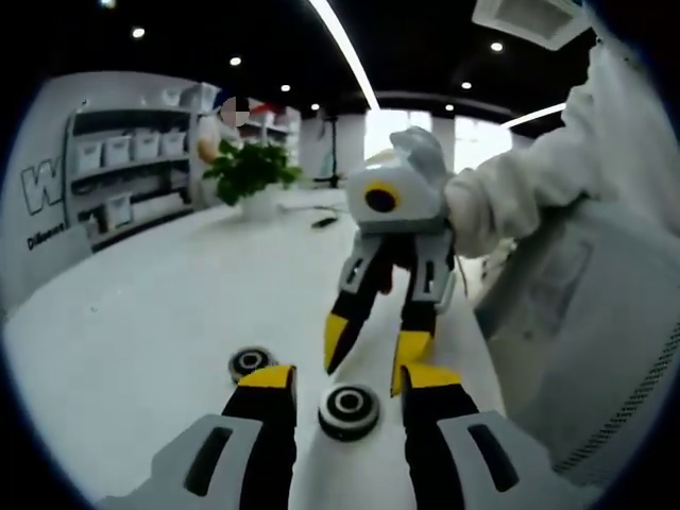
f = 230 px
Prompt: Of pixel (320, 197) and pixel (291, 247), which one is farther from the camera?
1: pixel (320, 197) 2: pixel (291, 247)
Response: 1

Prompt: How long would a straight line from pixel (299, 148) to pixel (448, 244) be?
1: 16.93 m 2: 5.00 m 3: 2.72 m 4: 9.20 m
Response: 2

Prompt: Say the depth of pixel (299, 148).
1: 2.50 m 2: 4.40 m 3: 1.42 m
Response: 2

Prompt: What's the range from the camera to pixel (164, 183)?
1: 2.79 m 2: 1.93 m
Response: 2

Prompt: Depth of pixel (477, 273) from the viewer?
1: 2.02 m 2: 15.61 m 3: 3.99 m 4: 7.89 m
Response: 1

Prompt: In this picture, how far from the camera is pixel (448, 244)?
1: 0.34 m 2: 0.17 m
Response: 2

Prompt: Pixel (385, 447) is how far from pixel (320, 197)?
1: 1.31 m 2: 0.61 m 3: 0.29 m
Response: 1

